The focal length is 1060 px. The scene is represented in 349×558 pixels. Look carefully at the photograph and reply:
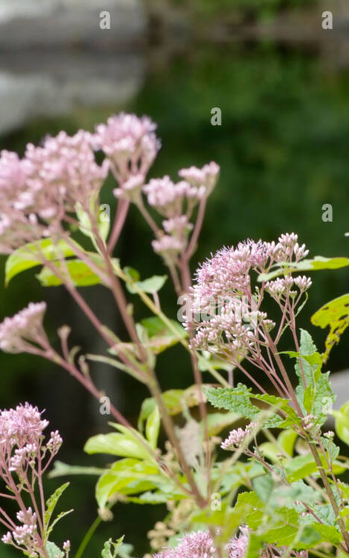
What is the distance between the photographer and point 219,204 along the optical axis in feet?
23.0

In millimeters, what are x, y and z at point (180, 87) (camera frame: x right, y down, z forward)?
(68, -2106, 11777)

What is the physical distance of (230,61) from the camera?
15.2m

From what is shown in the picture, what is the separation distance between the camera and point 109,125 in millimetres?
617

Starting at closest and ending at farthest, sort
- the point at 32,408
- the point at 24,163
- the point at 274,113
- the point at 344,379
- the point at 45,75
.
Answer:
the point at 24,163 < the point at 32,408 < the point at 344,379 < the point at 274,113 < the point at 45,75

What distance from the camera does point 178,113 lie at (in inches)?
394

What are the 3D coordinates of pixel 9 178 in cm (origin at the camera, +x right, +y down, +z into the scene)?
(-9, -6, 62)

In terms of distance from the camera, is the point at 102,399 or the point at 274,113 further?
the point at 274,113

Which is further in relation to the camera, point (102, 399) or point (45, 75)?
point (45, 75)

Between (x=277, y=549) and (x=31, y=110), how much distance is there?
9.21 meters

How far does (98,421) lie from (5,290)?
1794 mm

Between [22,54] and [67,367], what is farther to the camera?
[22,54]

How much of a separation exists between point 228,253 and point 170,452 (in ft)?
1.36

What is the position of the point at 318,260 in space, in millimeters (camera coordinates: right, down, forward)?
(138, -18, 1004)

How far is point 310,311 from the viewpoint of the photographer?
4.11 meters

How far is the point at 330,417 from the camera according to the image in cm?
299

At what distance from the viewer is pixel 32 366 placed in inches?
173

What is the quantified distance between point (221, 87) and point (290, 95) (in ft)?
2.73

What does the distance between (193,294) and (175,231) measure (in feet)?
0.90

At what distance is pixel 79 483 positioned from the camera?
3.13 metres

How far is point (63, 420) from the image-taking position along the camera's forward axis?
3737mm

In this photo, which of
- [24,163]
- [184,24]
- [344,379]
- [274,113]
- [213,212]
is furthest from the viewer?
[184,24]

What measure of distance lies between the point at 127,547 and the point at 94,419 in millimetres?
3070
